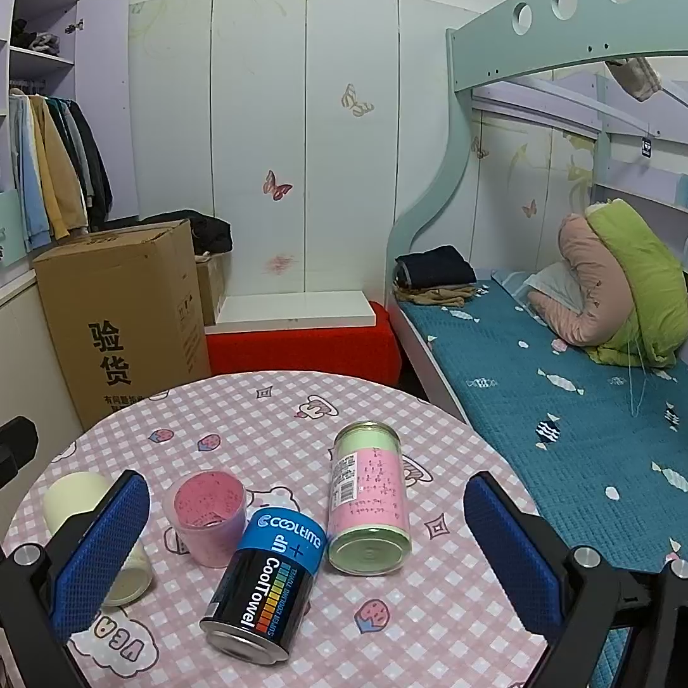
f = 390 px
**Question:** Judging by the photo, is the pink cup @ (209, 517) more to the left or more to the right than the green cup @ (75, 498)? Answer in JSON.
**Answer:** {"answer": "right"}

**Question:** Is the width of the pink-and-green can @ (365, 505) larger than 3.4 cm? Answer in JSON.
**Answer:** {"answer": true}

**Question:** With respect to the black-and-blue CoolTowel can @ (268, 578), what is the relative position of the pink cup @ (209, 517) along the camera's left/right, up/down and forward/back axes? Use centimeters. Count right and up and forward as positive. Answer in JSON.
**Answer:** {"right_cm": -4.8, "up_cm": 2.7, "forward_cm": 4.1}

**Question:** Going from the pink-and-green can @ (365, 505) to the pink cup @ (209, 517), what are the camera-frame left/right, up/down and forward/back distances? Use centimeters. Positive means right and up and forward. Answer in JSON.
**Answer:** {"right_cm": -12.0, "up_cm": -0.8, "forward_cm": -1.1}

